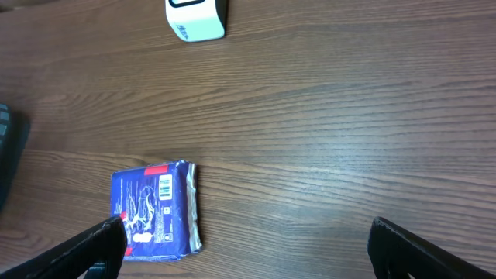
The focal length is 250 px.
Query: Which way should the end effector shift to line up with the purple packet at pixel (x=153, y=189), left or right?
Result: Left
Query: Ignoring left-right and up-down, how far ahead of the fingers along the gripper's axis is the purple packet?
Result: 21.1 cm
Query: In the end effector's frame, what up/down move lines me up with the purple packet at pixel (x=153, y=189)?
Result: Down: 13.6 cm
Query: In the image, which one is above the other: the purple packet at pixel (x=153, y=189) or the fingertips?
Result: The purple packet at pixel (x=153, y=189)
